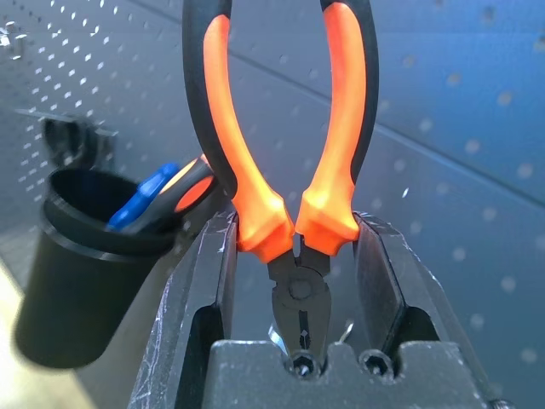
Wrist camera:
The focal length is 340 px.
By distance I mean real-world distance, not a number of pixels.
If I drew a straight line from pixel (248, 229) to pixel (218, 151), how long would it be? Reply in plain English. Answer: Straight line: 3.1 cm.
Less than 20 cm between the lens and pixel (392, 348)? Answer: yes
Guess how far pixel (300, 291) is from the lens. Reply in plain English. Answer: Roughly 14.1 cm from the viewpoint.
